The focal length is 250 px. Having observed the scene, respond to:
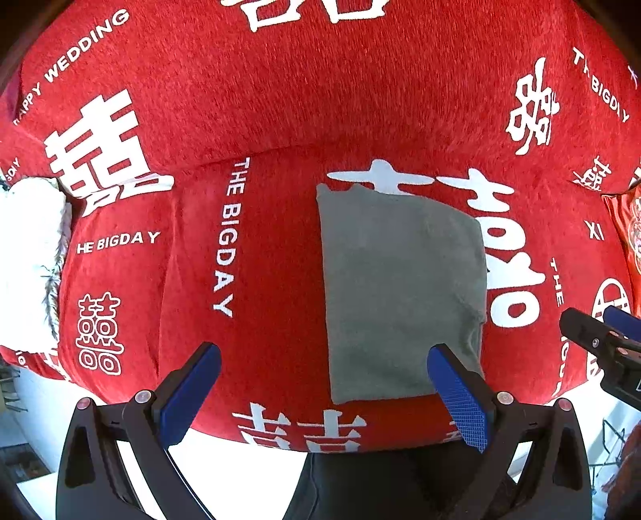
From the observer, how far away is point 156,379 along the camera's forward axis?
0.349 metres

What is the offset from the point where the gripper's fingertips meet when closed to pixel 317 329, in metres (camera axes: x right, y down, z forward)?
(-0.007, 0.046, 0.207)

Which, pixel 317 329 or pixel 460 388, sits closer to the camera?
pixel 460 388

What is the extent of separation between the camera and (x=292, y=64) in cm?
25.1

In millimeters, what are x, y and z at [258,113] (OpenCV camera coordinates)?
(-100, -246, 318)

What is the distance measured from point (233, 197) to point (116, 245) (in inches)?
12.18

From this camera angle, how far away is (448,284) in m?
0.293

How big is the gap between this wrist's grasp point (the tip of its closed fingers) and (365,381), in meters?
0.188

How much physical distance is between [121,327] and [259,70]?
1.705ft

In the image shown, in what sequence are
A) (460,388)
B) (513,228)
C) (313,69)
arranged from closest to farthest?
(460,388) < (313,69) < (513,228)

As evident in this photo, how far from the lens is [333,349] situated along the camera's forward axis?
0.293m

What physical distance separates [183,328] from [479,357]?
0.462 metres

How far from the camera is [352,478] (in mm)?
290

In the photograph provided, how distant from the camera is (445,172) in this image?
1.337ft

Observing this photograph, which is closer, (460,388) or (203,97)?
(460,388)

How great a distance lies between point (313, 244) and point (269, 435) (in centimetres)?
31.6

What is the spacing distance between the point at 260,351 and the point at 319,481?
0.256 metres

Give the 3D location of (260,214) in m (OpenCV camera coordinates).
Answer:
(-0.105, -0.096, 0.399)

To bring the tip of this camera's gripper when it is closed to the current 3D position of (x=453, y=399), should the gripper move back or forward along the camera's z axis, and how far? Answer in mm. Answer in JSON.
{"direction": "back", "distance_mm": 47}

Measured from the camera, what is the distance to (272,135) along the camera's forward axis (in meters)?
0.361

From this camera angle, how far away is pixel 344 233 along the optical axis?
12.86 inches

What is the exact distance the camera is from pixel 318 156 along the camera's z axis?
0.429 m

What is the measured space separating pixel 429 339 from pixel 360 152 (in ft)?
1.154

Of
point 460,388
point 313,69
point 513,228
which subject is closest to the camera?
point 460,388

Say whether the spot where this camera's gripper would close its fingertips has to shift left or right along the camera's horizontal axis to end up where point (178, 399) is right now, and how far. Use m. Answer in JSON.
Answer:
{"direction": "left", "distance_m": 0.057}

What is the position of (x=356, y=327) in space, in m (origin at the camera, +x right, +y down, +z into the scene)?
(0.041, 0.067, 0.288)

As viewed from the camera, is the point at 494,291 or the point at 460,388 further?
the point at 494,291
